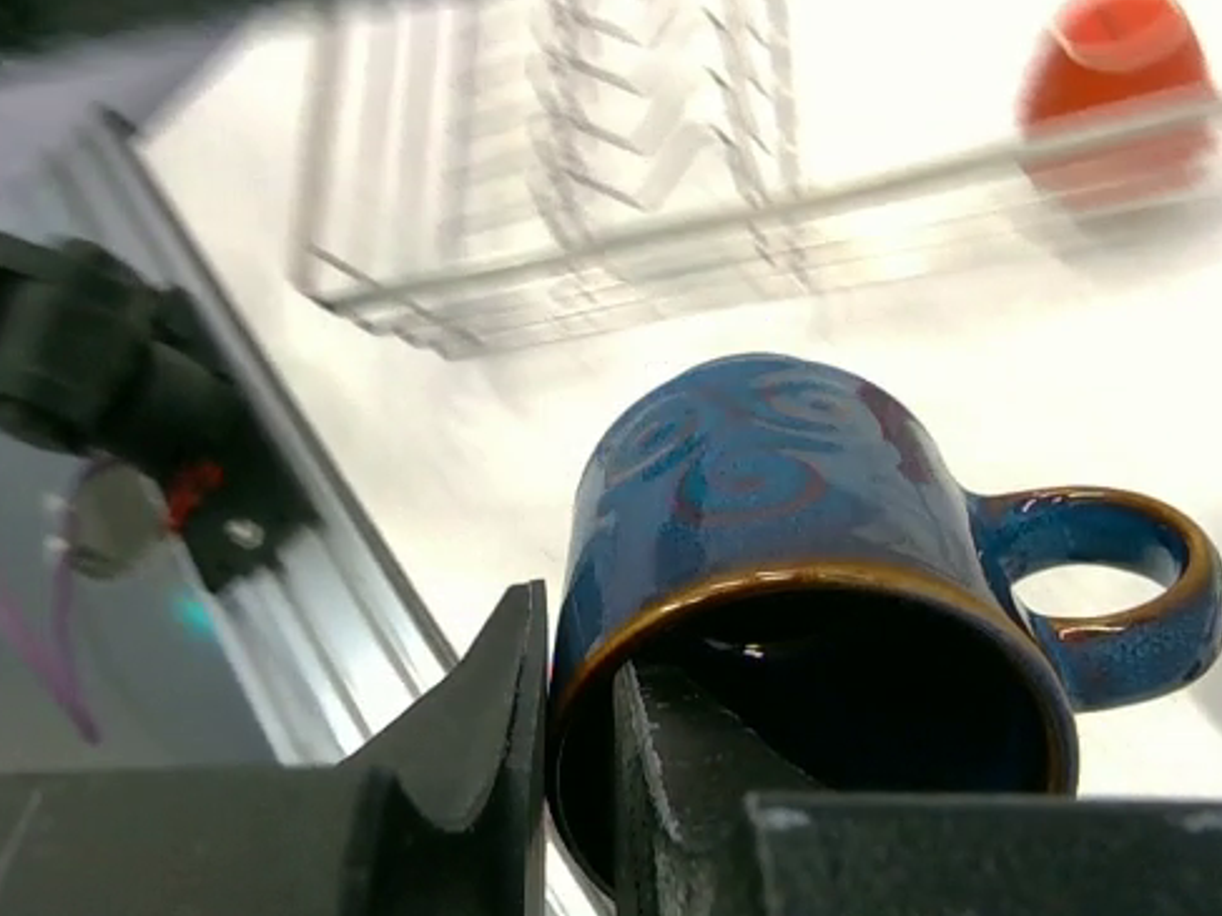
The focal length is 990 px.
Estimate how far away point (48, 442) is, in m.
0.453
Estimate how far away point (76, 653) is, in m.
0.521
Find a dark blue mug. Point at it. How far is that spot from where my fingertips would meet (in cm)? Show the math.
Where the fingertips would meet: pixel (575, 576), depth ≈ 14.9 cm
Dark blue mug: pixel (779, 540), depth ≈ 11.2 cm
Forward = object depth − fingertip depth = 11.2 − 14.9 = -3.7 cm
Right of the fingertips ≈ 2.3 cm
Down from the fingertips ≈ -0.8 cm
Distance = √(forward² + right² + down²) = √((-3.7)² + 2.3² + (-0.8)²) = 4.4 cm
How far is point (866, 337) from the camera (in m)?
0.410
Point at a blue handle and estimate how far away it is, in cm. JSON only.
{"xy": [1142, 653], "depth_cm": 12.0}
